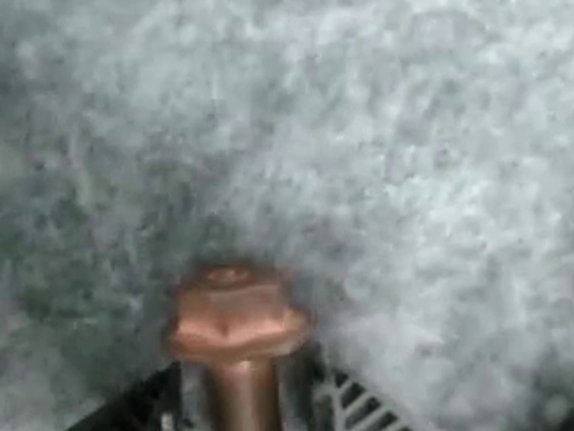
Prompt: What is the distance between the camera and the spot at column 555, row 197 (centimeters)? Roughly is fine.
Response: 12cm

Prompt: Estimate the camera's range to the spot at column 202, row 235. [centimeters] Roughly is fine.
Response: 11cm

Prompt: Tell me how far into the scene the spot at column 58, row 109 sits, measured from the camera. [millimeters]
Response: 110mm

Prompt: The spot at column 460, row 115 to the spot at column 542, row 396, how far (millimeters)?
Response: 45mm

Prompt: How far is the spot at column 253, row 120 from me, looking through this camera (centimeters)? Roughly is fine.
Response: 11cm

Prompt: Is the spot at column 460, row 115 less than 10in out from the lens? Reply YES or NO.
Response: YES

